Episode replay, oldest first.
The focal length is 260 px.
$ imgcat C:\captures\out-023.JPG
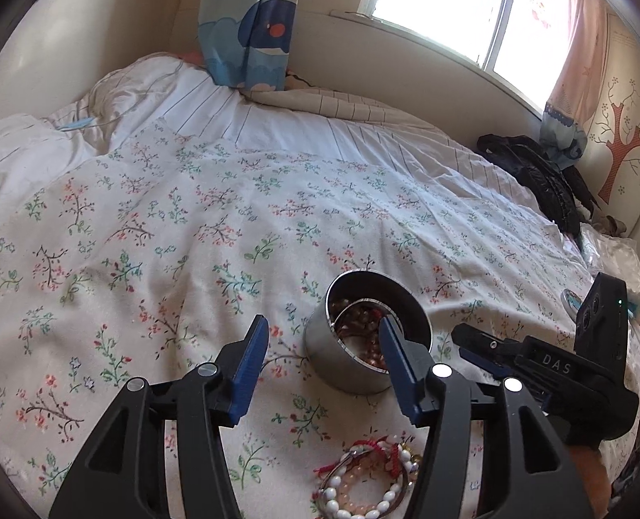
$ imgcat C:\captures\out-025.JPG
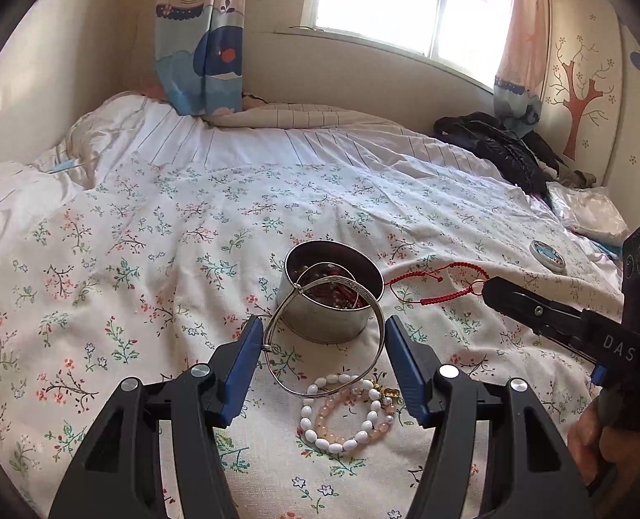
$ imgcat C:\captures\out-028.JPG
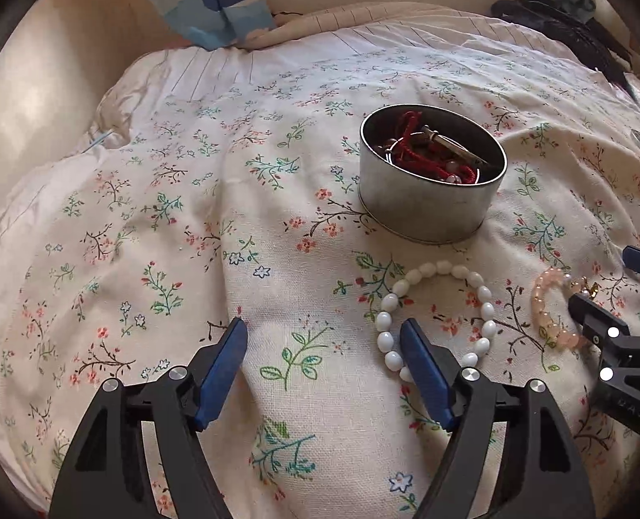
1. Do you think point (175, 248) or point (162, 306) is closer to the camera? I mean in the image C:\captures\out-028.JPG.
Point (162, 306).
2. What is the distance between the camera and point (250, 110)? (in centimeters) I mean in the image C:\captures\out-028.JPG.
31.5 cm.
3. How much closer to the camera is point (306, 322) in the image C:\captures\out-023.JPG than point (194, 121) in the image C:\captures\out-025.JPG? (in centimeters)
46.1 cm.
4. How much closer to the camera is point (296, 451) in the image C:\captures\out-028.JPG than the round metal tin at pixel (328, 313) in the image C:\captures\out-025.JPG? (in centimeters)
13.2 cm.
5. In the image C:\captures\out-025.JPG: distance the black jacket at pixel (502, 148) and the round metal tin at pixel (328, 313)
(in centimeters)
105.1 cm.
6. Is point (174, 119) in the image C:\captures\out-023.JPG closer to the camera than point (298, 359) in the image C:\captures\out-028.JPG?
No.
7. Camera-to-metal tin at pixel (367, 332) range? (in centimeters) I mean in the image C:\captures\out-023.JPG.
21.8 cm.
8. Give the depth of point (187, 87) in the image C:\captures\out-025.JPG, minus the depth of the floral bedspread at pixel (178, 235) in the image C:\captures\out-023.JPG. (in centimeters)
37.6 cm.
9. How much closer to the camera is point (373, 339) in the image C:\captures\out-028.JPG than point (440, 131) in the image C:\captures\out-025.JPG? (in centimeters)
88.6 cm.
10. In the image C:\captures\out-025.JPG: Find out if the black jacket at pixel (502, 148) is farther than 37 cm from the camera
Yes.
